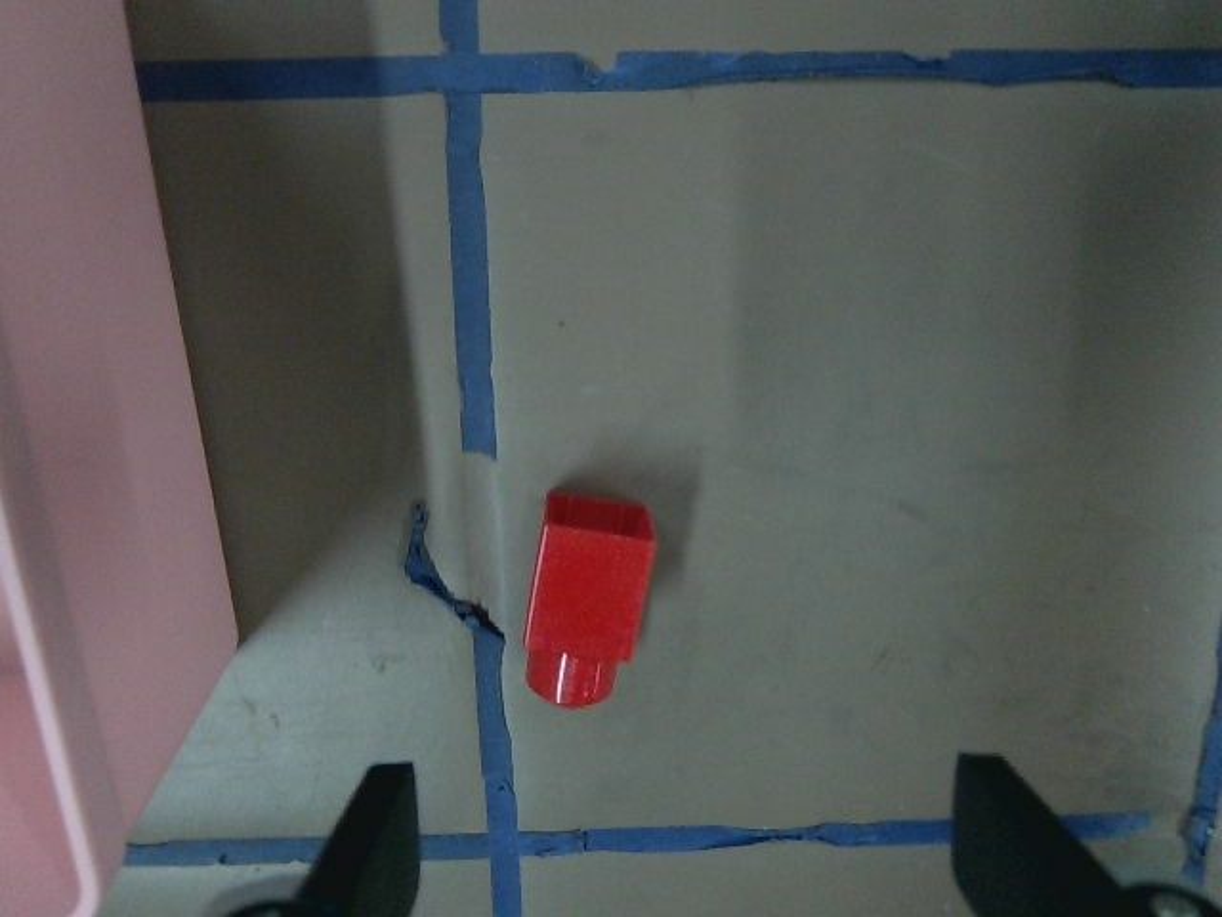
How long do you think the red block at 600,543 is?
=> 5.9 centimetres
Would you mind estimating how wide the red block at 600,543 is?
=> 3.1 centimetres
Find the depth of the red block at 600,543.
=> 23.8 centimetres
